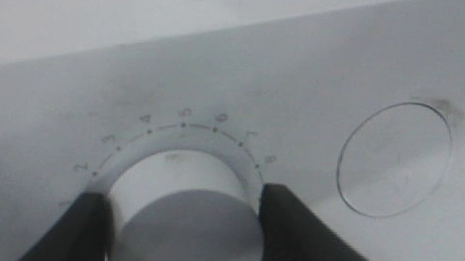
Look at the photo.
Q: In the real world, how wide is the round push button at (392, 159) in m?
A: The breadth of the round push button at (392, 159) is about 0.035 m.
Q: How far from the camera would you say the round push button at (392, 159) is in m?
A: The range from the camera to the round push button at (392, 159) is 0.138 m.
